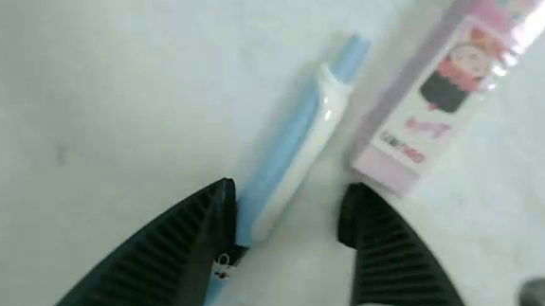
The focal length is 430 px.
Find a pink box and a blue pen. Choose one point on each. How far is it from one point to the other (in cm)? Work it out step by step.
Pink box: at (456, 70), depth ~ 10.8 cm
Blue pen: at (295, 141), depth ~ 12.4 cm
Difference across the image ~ 4.3 cm
Depth difference = 12.4 - 10.8 = 1.6 cm
Total distance = sqrt(difference across the image**2 + depth difference**2) = sqrt(4.3**2 + 1.6**2) = 4.6 cm
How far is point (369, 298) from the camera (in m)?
0.09
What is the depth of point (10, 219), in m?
0.14
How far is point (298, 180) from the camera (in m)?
0.13
